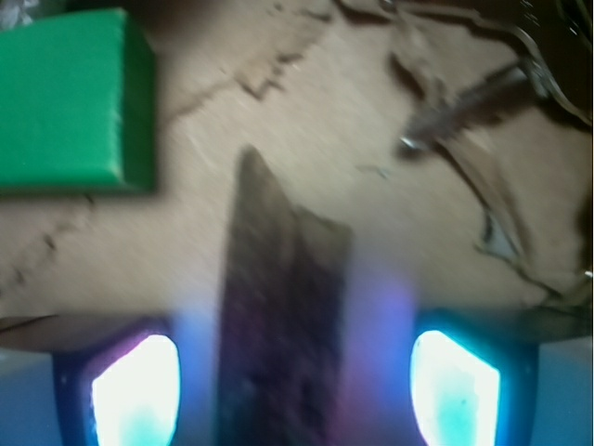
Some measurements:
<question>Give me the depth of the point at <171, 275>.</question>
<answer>6cm</answer>
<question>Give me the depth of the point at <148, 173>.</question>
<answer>6cm</answer>
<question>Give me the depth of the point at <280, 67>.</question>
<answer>6cm</answer>
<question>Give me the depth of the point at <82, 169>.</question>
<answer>5cm</answer>
